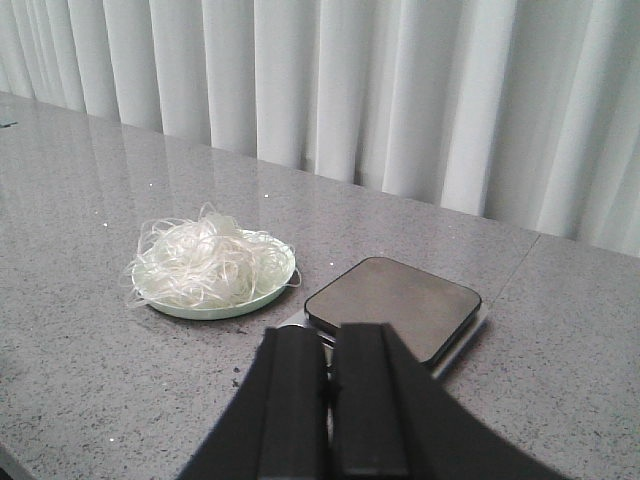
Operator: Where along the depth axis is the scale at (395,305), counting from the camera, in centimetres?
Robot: 48.4 centimetres
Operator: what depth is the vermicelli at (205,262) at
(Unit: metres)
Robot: 0.508 metres
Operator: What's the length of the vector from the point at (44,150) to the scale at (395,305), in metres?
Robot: 0.854 metres
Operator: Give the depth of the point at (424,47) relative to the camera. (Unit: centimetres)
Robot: 74.4 centimetres
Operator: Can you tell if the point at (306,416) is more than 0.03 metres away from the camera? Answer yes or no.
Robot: Yes
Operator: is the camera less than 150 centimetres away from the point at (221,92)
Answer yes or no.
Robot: Yes
